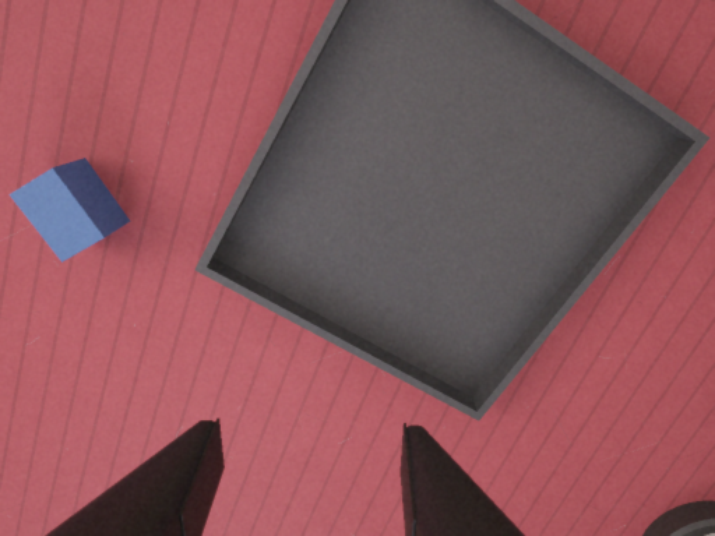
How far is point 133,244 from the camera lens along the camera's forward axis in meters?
0.337

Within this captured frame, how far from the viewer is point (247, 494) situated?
1.333ft

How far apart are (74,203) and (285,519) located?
0.283m

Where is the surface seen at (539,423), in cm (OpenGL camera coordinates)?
(13.1, -11.2, -38.0)

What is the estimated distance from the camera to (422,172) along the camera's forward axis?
315 millimetres

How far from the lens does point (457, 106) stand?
30.2 centimetres

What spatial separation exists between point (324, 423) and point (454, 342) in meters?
0.113

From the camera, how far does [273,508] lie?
41.1 centimetres

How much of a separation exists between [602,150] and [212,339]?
27.5 cm

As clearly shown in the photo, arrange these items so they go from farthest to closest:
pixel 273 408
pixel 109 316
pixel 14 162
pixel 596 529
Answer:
1. pixel 596 529
2. pixel 273 408
3. pixel 109 316
4. pixel 14 162

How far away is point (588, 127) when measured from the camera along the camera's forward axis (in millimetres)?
305

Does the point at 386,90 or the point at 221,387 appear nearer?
the point at 386,90

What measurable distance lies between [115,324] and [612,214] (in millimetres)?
330

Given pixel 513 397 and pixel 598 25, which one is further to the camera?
pixel 513 397

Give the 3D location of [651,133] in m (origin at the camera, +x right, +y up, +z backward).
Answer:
(0.170, 0.078, -0.305)

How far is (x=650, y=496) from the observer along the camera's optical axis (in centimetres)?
40.1

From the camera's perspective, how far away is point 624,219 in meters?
0.312
